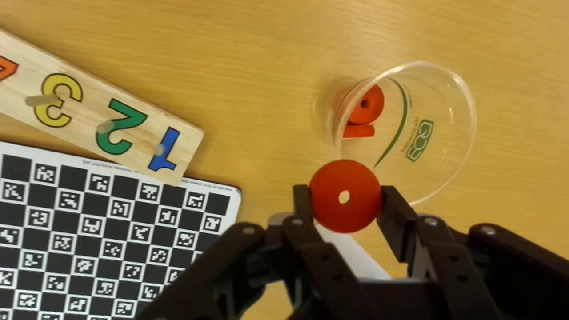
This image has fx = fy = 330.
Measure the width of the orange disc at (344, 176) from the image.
I'd estimate 3.3 centimeters.

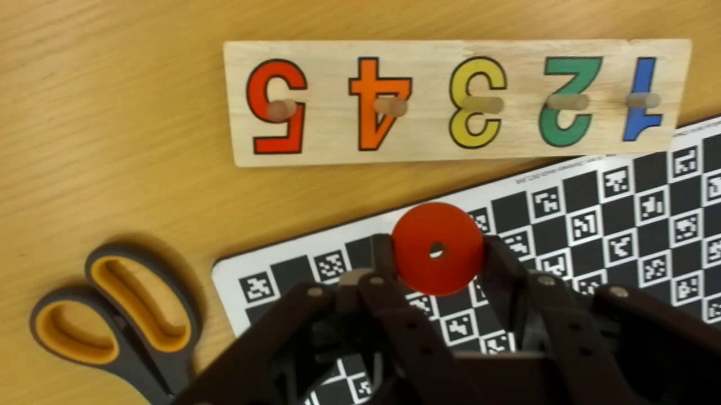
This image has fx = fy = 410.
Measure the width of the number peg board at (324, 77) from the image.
I'd estimate 5.3 centimeters.

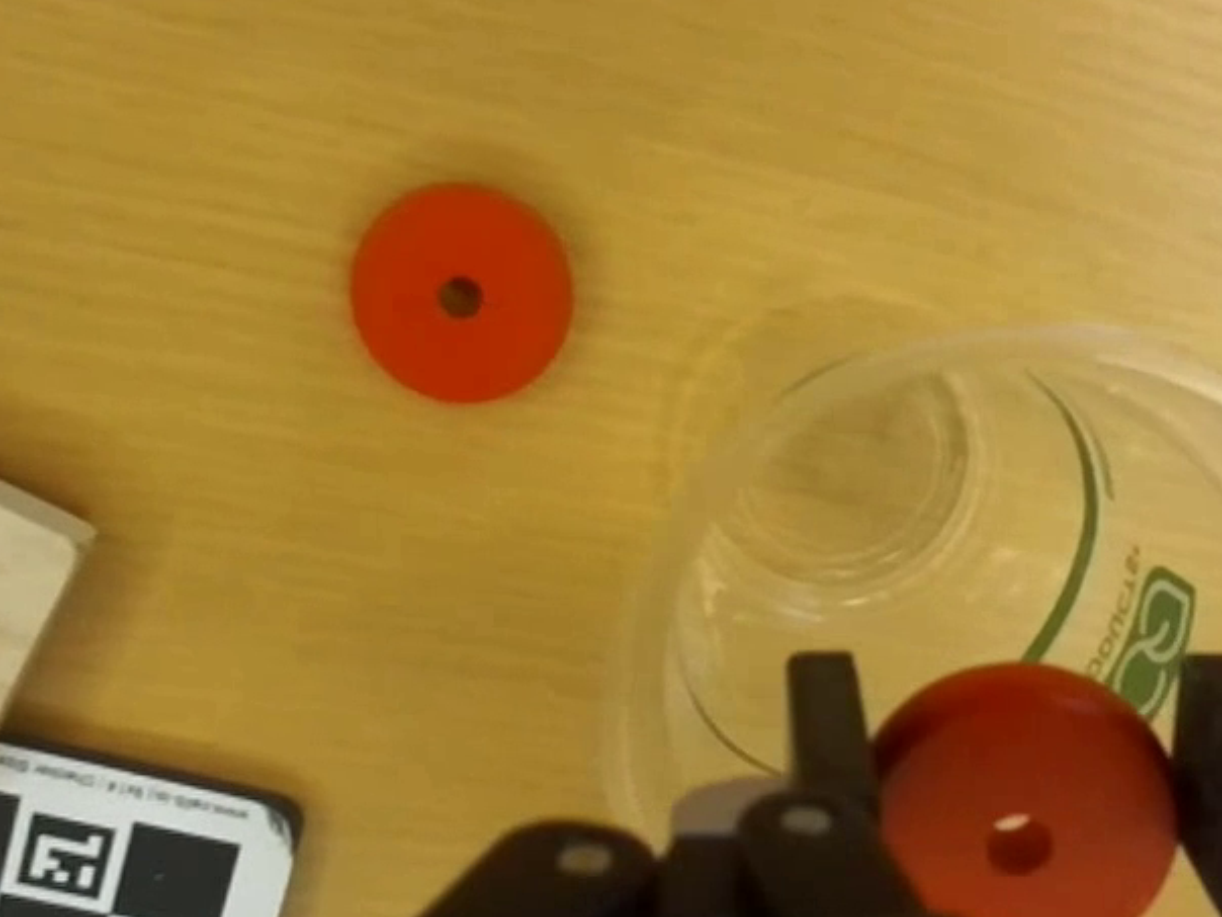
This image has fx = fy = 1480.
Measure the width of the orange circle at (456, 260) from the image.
I'd estimate 3.6 centimeters.

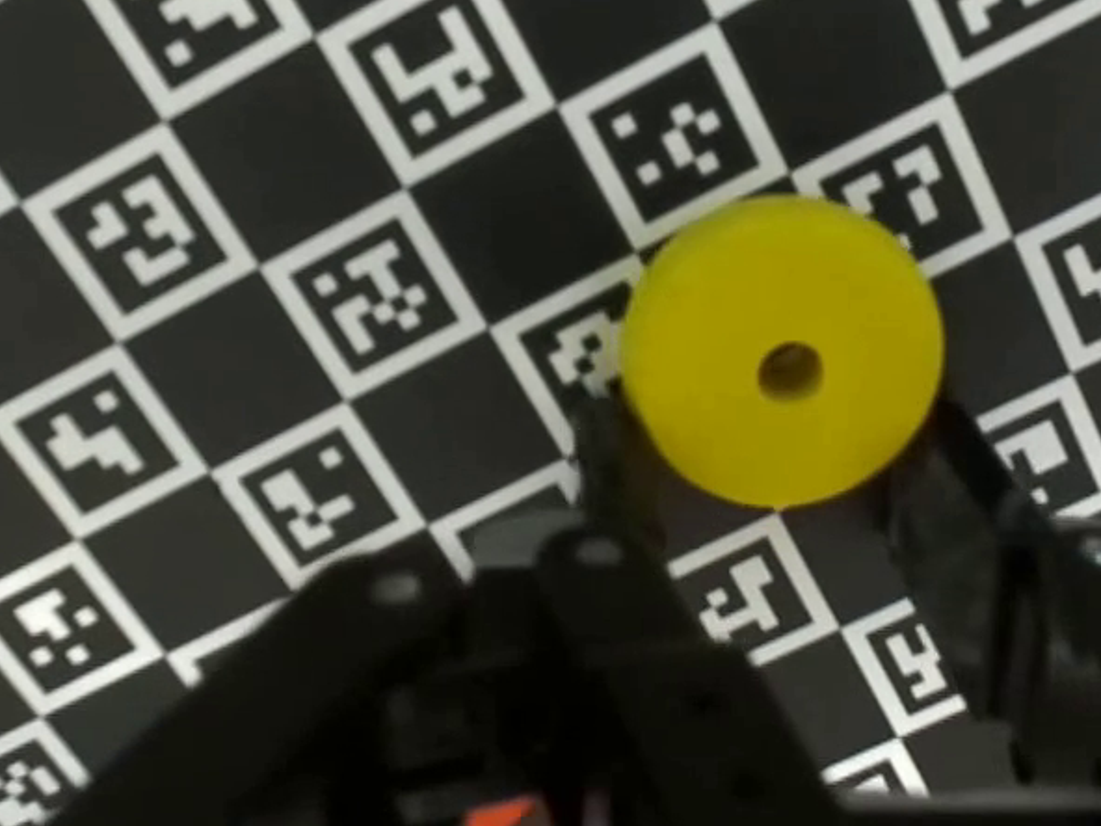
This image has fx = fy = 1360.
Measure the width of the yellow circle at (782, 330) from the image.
I'd estimate 3.4 centimeters.

